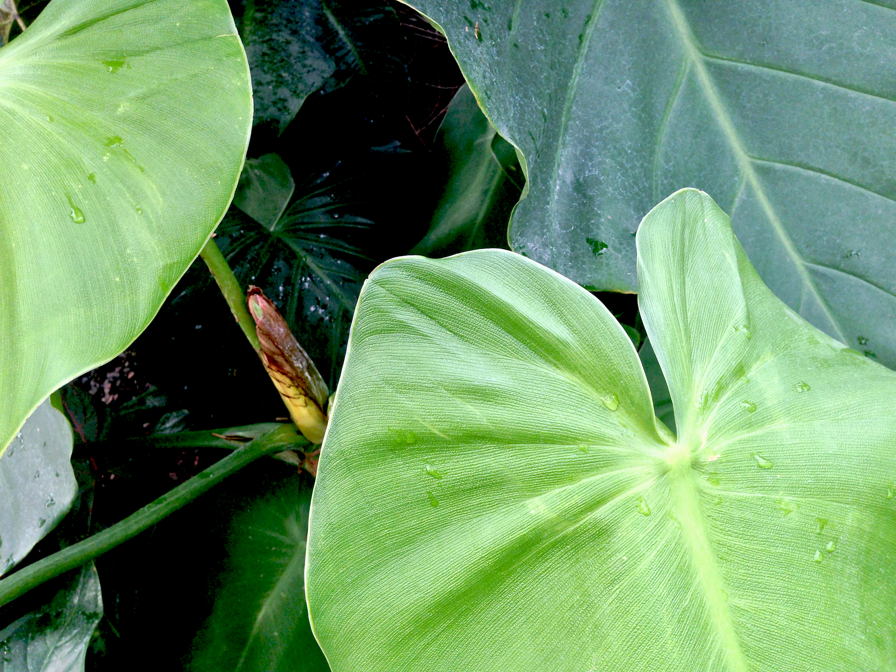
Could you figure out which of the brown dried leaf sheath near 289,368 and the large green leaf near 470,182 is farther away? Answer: The large green leaf.
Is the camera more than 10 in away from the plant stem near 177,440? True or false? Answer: True.
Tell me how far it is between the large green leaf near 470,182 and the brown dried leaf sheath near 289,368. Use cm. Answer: 23.9 cm.
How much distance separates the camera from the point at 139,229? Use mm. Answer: 353 mm.
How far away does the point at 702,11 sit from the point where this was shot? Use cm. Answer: 49.1 cm.
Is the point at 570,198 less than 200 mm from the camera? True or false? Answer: False.
